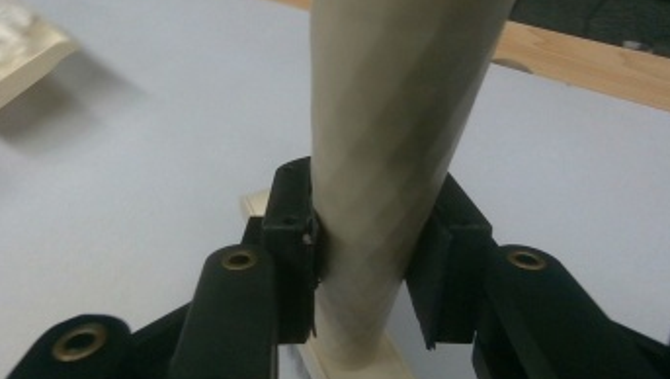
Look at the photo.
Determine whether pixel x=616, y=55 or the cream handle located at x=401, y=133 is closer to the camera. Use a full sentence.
In the comparison between pixel x=616, y=55 and the cream handle located at x=401, y=133, the closer to the camera is the cream handle located at x=401, y=133.
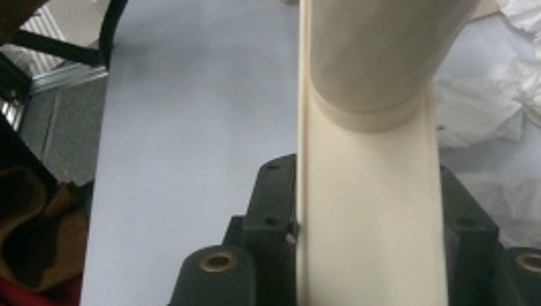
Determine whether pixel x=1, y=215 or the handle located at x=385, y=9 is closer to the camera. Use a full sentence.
In the comparison between pixel x=1, y=215 and the handle located at x=385, y=9, the closer to the camera is the handle located at x=385, y=9.
